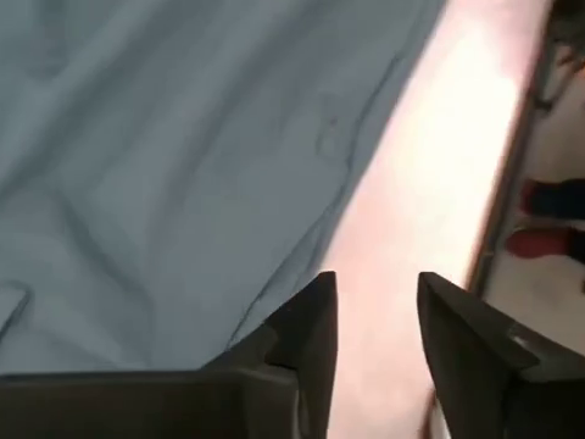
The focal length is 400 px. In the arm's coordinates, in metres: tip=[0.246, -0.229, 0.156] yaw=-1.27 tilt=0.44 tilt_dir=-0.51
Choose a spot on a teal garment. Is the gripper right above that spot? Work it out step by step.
Teal garment: pixel (165, 122)
Where the gripper would land: (281, 241)
Error right in the picture ≈ -0.068 m
Error up in the picture ≈ 0.072 m
Picture right, in the arm's axes = (cos(yaw), sin(yaw)) = (cos(-1.27), sin(-1.27)) = (0.296, -0.955)
Picture up, in the arm's axes = (-sin(yaw), cos(yaw)) = (0.955, 0.296)
Move = error right × picture right + error up × picture up = -0.068 × (0.296, -0.955) + 0.072 × (0.955, 0.296) = (0.049, 0.086) m
Goal = tip + move = (0.246, -0.229) + (0.049, 0.086) = (0.295, -0.143) m
Length of the move = √(0.049² + 0.086²) = 0.099 m
Lined up (within 0.02 m)? 0.099 ≥ 0.02, so no
